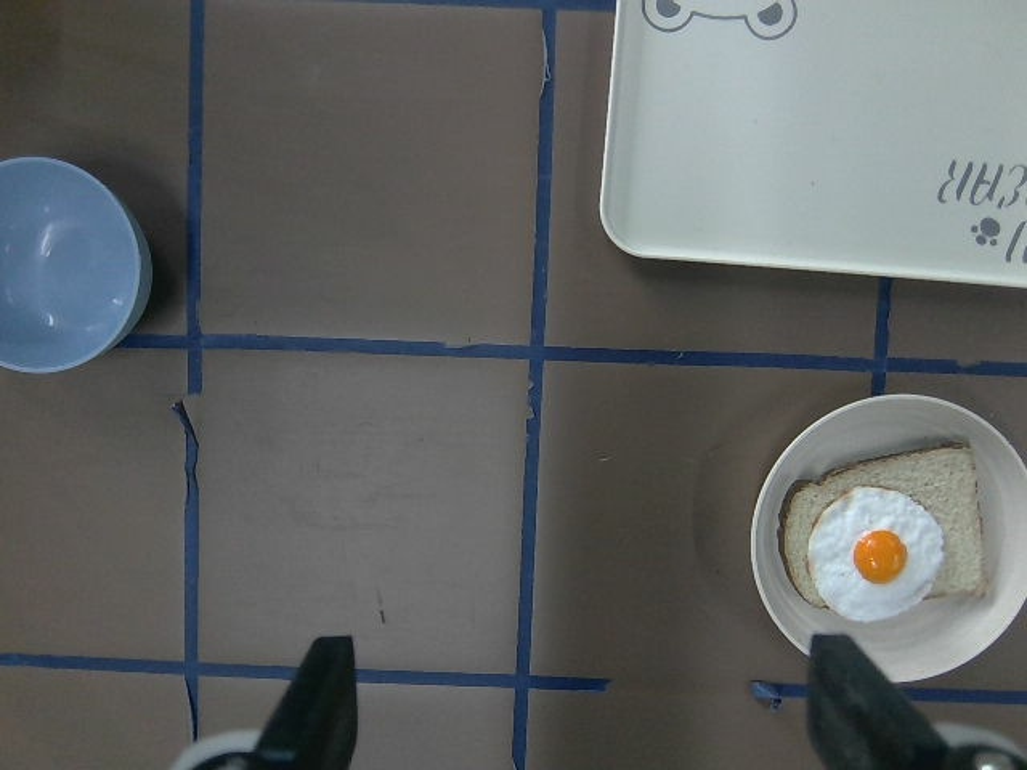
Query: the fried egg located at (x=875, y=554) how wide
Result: 0.087 m
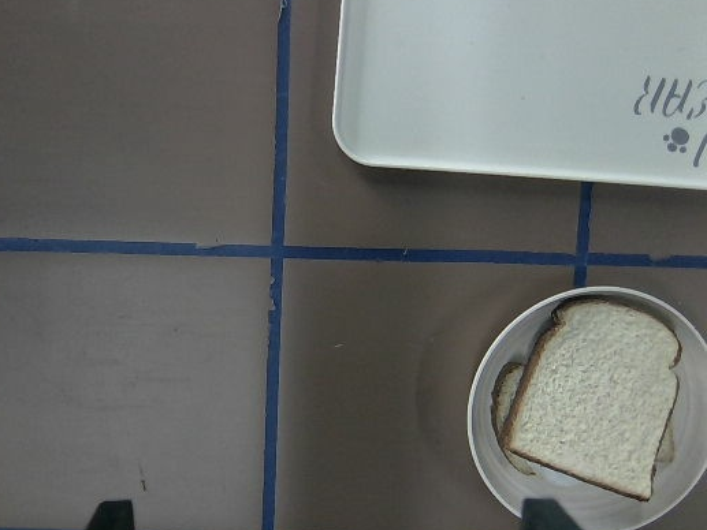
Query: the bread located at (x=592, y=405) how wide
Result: 0.107 m
